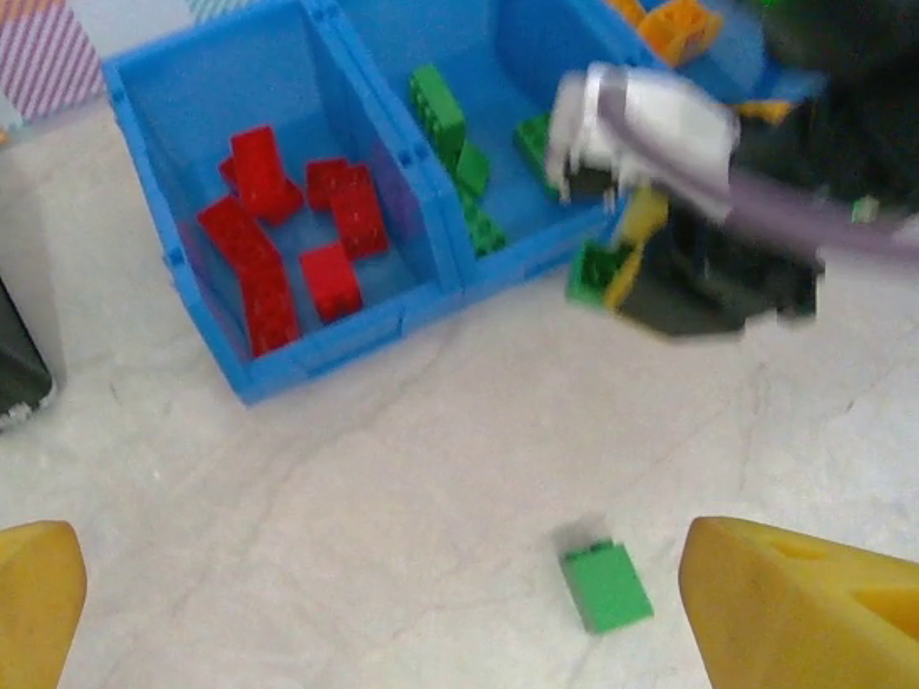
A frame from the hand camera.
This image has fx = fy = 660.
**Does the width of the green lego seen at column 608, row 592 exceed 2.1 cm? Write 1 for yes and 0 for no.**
1

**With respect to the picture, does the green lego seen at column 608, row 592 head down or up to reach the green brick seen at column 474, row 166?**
up

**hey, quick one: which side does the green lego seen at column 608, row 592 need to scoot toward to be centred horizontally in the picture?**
left

